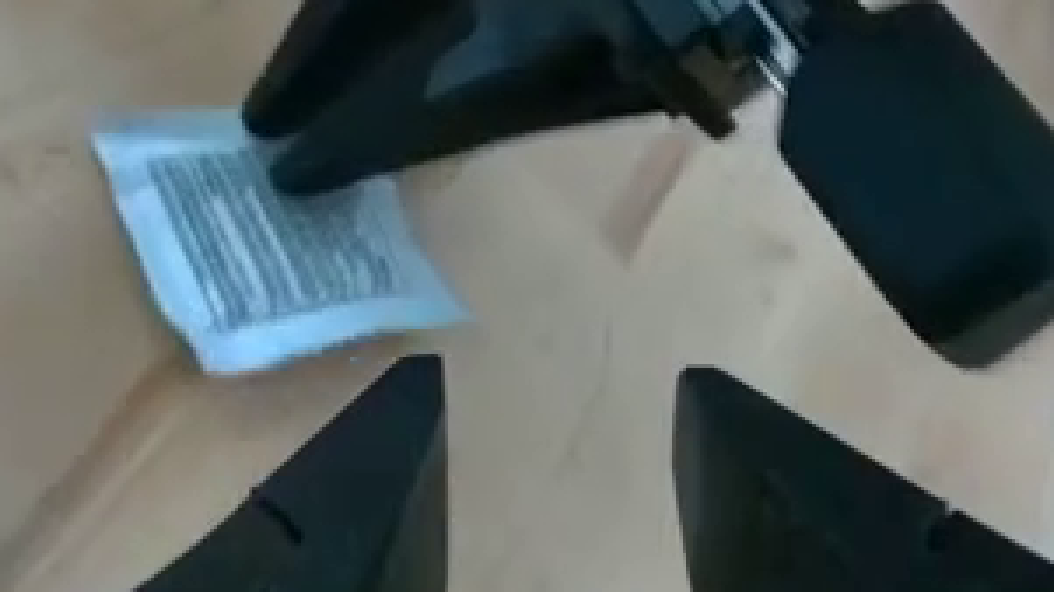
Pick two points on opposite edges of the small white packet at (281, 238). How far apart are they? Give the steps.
Physical size ≈ 4.7 cm
Opposite edges: (231, 114), (326, 348)
Size in pixels = √((326 − 231)² + (348 − 114)²) = 253 px
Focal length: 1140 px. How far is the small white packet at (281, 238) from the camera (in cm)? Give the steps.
Distance from the camera = focal length × physical size ÷ size in pixels = 1140 × 4.7 ÷ 253 = 21.2 cm
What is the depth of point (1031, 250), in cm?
12.5
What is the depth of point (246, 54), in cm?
21.9
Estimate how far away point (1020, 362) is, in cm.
32.4
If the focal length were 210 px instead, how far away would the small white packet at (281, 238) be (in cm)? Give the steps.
Distance from the camera = focal length × physical size ÷ size in pixels = 210 × 4.7 ÷ 253 = 3.9 cm
